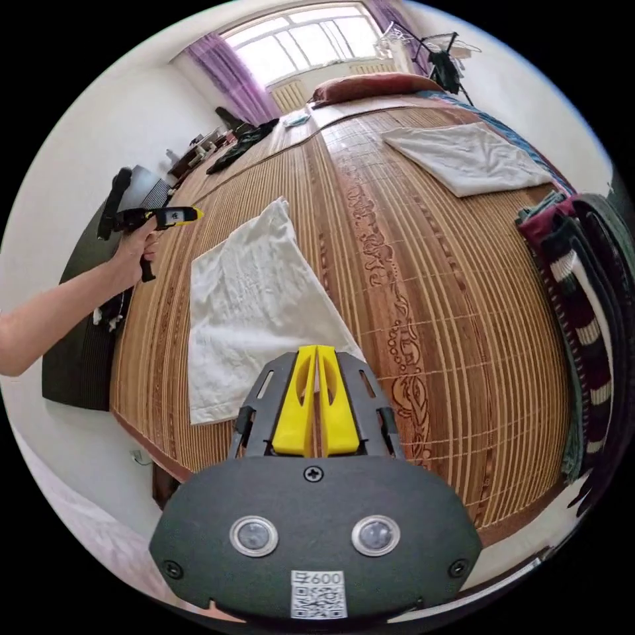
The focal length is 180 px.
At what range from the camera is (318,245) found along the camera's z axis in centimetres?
30.1

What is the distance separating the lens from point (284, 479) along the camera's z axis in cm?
4.2

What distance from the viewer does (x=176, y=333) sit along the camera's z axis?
0.406 m

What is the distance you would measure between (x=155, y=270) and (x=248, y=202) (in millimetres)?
573

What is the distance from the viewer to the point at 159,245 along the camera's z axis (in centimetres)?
70.9

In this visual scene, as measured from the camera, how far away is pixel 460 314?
0.618ft

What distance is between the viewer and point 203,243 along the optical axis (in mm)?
478

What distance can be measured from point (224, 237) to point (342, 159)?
364 millimetres

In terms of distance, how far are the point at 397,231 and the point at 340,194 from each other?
15.4 centimetres

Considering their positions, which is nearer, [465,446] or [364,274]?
[465,446]

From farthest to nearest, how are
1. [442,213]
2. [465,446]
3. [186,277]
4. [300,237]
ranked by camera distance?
[186,277] → [300,237] → [442,213] → [465,446]

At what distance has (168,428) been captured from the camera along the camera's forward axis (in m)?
0.340

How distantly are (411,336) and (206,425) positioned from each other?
1.280ft

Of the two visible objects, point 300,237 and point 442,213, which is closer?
point 442,213

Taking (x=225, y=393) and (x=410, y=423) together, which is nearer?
(x=410, y=423)

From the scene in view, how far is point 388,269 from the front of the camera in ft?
0.790

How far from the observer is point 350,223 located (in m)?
0.286

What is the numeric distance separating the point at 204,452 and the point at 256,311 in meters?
0.313

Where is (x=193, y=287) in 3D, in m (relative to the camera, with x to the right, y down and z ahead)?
(-0.321, -0.099, 0.408)

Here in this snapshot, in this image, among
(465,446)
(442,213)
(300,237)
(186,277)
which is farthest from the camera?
(186,277)

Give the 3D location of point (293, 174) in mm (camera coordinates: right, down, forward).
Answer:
(-67, -407, 402)

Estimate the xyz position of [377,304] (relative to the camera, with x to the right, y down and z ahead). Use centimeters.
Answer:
(7.8, -2.8, 23.6)

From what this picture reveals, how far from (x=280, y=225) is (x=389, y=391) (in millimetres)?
348
